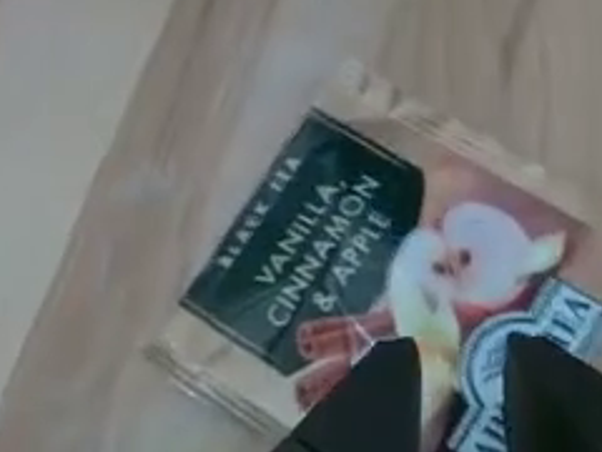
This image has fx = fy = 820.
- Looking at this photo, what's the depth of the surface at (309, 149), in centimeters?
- 15.4 cm
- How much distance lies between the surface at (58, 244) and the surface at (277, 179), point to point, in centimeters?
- 4.5 cm
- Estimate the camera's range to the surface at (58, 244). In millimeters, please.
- 163 mm
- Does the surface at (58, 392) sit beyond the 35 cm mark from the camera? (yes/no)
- no
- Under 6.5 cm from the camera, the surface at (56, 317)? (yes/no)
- no
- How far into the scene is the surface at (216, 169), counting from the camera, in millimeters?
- 160 mm
